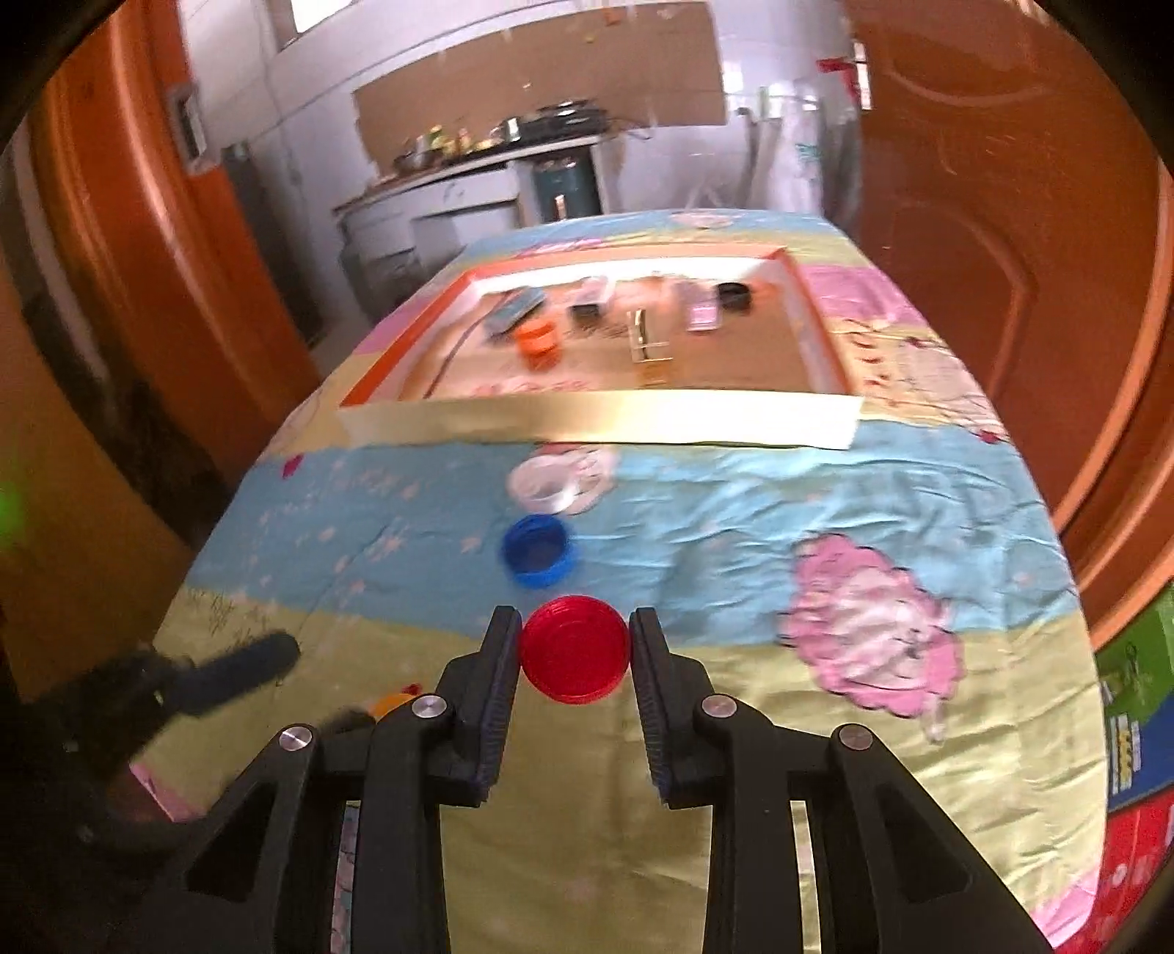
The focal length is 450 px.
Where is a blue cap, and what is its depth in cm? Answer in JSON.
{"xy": [536, 548], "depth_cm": 19.2}
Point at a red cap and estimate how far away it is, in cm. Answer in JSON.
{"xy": [577, 654], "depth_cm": 12.0}
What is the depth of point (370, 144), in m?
1.640
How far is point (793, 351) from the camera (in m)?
0.258
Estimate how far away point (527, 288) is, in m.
0.369
